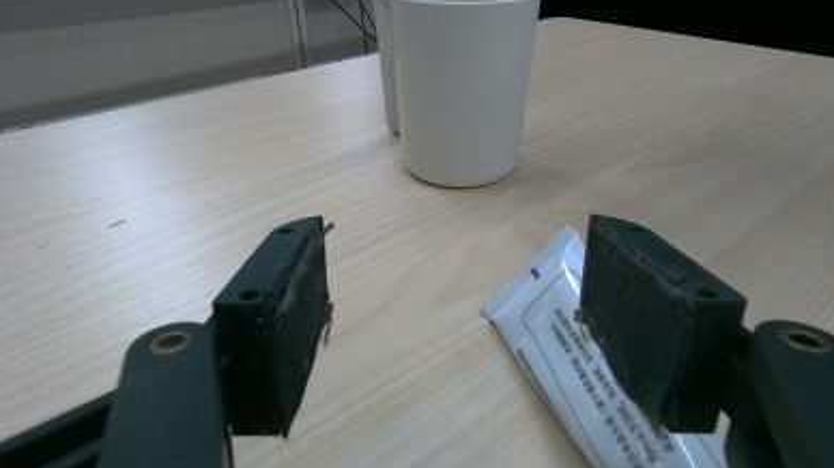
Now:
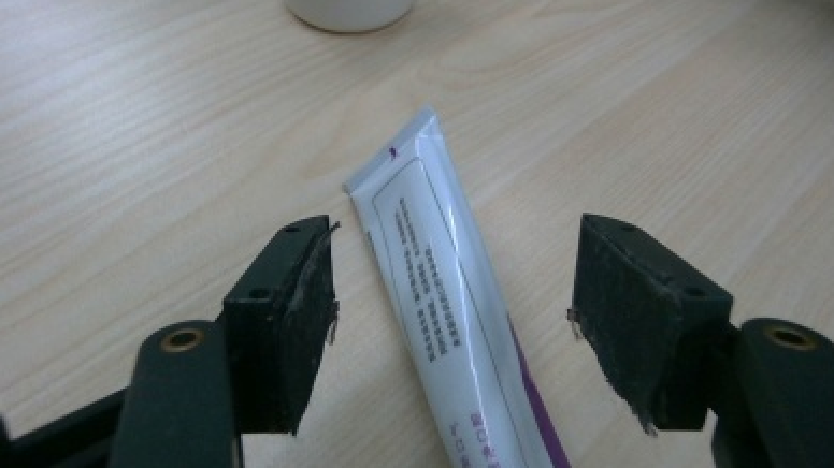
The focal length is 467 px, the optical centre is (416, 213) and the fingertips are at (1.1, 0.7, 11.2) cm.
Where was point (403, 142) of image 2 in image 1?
[545, 262]
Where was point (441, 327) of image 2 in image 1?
[645, 433]
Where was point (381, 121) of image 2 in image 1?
[506, 255]
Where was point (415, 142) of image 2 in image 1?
[561, 258]
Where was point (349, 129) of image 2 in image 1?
[476, 263]
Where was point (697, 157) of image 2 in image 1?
out of view
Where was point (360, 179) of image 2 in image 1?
[500, 301]
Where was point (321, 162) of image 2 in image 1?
[455, 290]
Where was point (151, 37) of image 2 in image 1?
[283, 199]
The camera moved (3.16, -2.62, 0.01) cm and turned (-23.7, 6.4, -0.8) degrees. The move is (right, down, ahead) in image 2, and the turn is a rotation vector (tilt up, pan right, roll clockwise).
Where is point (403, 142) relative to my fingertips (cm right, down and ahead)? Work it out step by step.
Same point in image 1: (545, 262)
Lens distortion: small
Without the rotation = (545, 262) rotated by (23.7, -6.4, 0.8) degrees = (495, 66)
Parallax in x = 495 - 403 = 92 px
Pixels from centre = 495 - 416 = 79 px
Depth = (focal length · move right - pixels from centre · move ahead) / parallax = (467 · 3.16 - 79 · 0.01) / 92 = (1475.72 - 0.79) / 92 = 1474.93 / 92 = 16.0 cm
Right of the camera = (x - centre x) · depth / focal length = (403 - 416) · 16.0 / 467 = -0.4 cm
Down from the camera = (y - centre y) · depth / focal length = (142 - 213) · 16.0 / 467 = -2.4 cm
Offset = (right, down, depth) - fingertips = (-0.4, -2.4, 16.0) - (1.1, 0.7, 11.2) = (-1.5, -3.1, 4.8) cm
Between the fingers? no
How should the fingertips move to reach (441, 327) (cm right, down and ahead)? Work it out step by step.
Same point in image 1: (645, 433)
Lens distortion: small
Without the rotation = (645, 433) rotated by (23.7, -6.4, 0.8) degrees = (564, 223)
Parallax in x = 564 - 441 = 123 px
Pixels from centre = 564 - 416 = 148 px
Depth = (focal length · move right - pixels from centre · move ahead) / parallax = (467 · 3.16 - 148 · 0.01) / 123 = (1475.72 - 1.48) / 123 = 1474.24 / 123 = 12.0 cm
Right of the camera = (x - centre x) · depth / focal length = (441 - 416) · 12.0 / 467 = 0.6 cm
Down from the camera = (y - centre y) · depth / focal length = (327 - 213) · 12.0 / 467 = 2.9 cm
Offset = (right, down, depth) - fingertips = (0.6, 2.9, 12.0) - (1.1, 0.7, 11.2) = (-0.5, 2.2, 0.8) cm
Between the fingers? no
